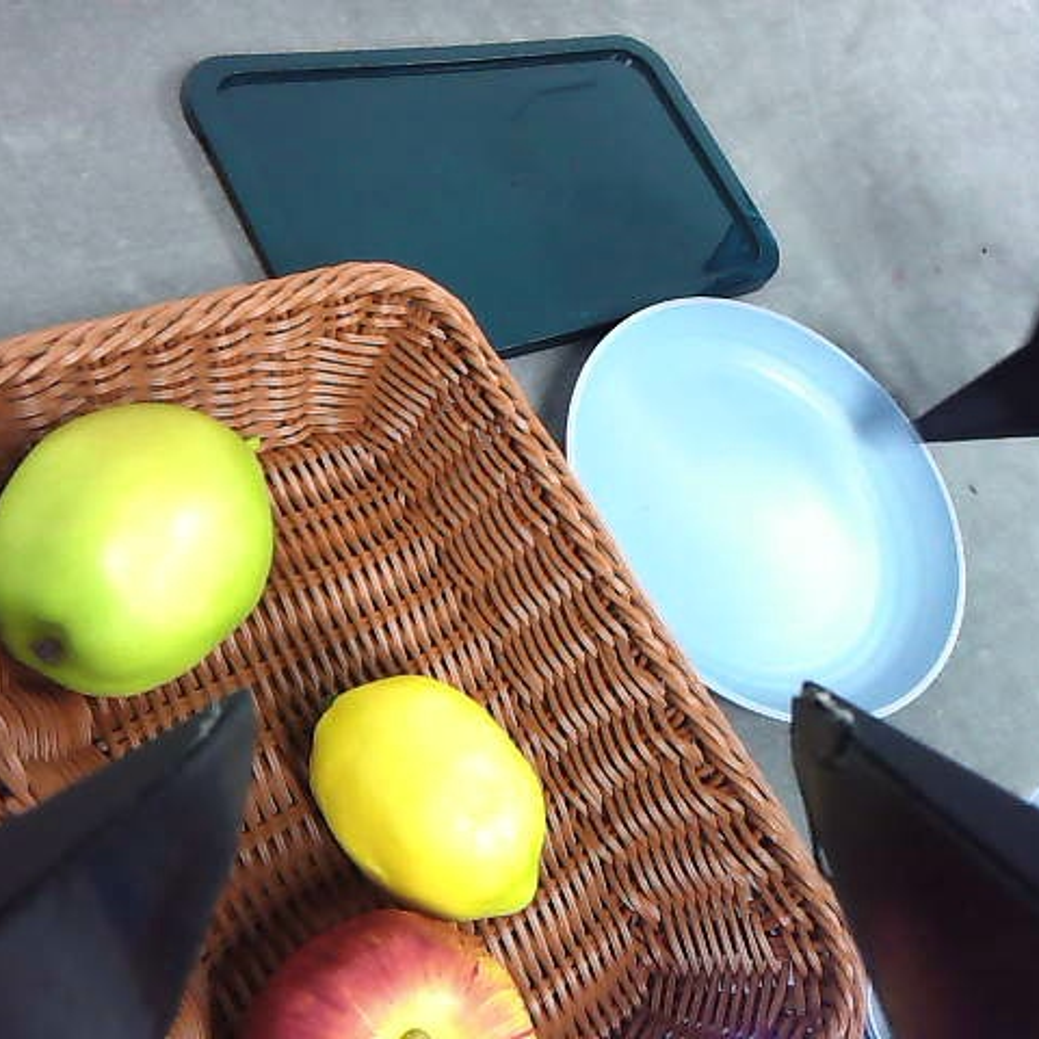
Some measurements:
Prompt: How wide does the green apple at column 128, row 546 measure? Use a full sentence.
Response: The true width of the green apple at column 128, row 546 is 72 mm.

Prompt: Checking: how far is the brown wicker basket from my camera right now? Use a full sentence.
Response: The camera sees the brown wicker basket at a depth of 344 mm.

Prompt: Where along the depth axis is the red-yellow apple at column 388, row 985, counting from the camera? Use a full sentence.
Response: The camera sees the red-yellow apple at column 388, row 985 at a depth of 248 mm.

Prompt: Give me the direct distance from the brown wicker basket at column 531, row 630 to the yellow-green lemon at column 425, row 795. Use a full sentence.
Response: The real-world distance between the brown wicker basket and the yellow-green lemon is approximately 90 mm.

